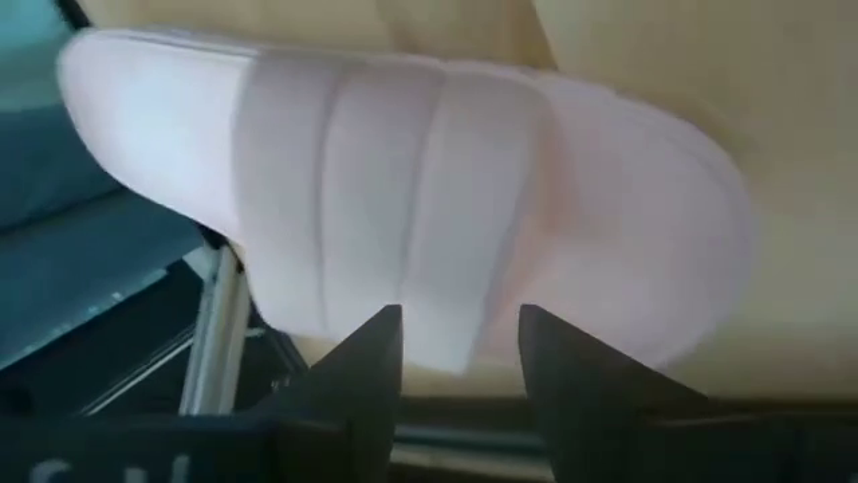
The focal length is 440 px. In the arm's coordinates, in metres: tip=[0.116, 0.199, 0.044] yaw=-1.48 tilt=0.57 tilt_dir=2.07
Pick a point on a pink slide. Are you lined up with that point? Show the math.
Pink slide: pixel (346, 188)
Where the gripper would land: (531, 232)
Offset right in the picture ≈ -0.049 m
Offset up in the picture ≈ 0.017 m
Picture right, in the arm's axes = (cos(yaw), sin(yaw)) = (cos(-1.48), sin(-1.48)) = (0.091, -0.996)
Picture up, in the arm's axes = (-sin(yaw), cos(yaw)) = (0.996, 0.091)
Move = offset right × picture right + offset up × picture up = -0.049 × (0.091, -0.996) + 0.017 × (0.996, 0.091) = (0.012, 0.050) m
Goal = tip + move = (0.116, 0.199) + (0.012, 0.050) = (0.128, 0.249) m
Distance to move = √(0.012² + 0.050²) = 0.051 m
Lined up (within 0.02 m)? 0.051 ≥ 0.02, so no
